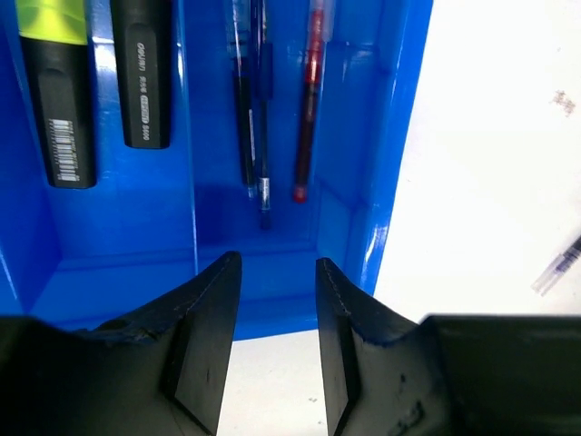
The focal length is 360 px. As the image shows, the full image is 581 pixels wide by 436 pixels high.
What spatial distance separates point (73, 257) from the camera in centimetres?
22.0

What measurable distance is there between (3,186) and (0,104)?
0.037 m

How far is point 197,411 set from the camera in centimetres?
8.5

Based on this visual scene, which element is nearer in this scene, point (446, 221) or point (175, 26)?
point (175, 26)

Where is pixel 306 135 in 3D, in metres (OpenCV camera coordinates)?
(0.010, -0.053, 0.222)

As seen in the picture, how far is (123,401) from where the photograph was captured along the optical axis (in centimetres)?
5.5

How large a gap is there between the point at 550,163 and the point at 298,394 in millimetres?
305

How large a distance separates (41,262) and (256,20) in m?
0.175

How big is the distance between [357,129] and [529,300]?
1.045 ft

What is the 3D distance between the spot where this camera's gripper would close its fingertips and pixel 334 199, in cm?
7.8

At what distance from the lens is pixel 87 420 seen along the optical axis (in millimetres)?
46

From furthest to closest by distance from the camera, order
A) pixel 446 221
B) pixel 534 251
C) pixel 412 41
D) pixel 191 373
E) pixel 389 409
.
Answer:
pixel 534 251
pixel 446 221
pixel 412 41
pixel 191 373
pixel 389 409

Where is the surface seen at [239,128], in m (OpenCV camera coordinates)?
(-0.030, -0.055, 0.210)

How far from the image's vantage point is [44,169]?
188mm

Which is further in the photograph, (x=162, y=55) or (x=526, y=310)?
(x=526, y=310)

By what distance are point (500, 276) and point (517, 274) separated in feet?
0.069

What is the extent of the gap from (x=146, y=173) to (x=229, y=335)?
12.7cm

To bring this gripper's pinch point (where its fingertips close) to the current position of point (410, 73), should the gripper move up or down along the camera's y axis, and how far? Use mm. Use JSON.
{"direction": "up", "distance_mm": 76}

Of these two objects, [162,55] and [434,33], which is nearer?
[162,55]

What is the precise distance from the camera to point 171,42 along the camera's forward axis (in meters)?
0.177

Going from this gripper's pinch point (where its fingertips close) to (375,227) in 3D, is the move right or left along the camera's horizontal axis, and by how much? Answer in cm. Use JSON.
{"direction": "right", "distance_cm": 4.7}

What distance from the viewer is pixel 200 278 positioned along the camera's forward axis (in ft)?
0.364

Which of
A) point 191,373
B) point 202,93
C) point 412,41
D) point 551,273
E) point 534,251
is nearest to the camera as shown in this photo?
point 191,373

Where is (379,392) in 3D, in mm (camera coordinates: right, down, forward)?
(13, 26, 53)

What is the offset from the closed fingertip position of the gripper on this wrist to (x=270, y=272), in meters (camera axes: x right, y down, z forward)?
(-0.006, 0.015, 0.077)

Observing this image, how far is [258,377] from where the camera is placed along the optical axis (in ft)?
1.049

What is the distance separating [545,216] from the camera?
0.321 metres
